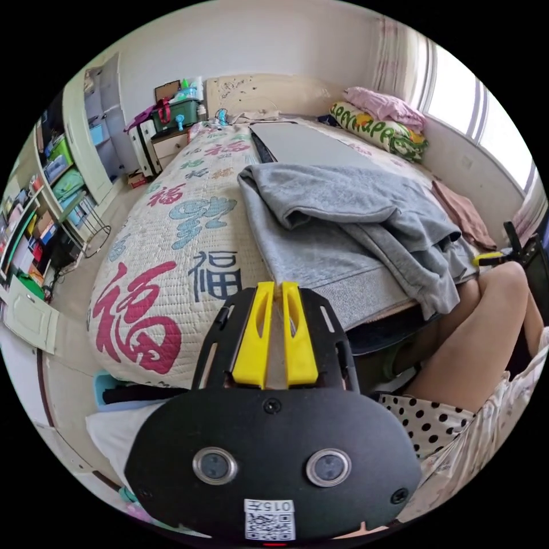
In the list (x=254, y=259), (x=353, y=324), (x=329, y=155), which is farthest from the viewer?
(x=329, y=155)

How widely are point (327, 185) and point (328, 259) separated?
21.2 centimetres

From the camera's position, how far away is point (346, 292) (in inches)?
10.02

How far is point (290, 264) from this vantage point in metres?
0.28

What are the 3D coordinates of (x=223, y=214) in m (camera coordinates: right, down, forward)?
(-0.139, -0.169, 0.375)

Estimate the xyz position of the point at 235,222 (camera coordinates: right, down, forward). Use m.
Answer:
(-0.099, -0.138, 0.358)

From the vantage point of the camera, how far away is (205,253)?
304mm

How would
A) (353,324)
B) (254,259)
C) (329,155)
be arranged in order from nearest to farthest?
(353,324), (254,259), (329,155)

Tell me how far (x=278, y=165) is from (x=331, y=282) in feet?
1.18

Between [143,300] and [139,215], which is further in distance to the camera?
[139,215]

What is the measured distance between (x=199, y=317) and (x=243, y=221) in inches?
9.29

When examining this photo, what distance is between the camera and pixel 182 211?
1.272 feet

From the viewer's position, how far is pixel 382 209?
0.28m

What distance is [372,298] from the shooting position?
0.835ft

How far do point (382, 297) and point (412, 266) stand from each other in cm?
8.6

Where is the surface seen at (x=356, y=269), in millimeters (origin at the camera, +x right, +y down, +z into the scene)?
(143, -21, 272)

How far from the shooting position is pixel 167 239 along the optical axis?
0.33m

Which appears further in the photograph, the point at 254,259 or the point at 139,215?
the point at 139,215

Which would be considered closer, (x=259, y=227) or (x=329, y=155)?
(x=259, y=227)

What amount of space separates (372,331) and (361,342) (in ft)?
0.10

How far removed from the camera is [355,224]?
30.2 cm

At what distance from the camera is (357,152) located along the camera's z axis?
2.209ft

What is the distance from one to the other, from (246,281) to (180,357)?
183mm
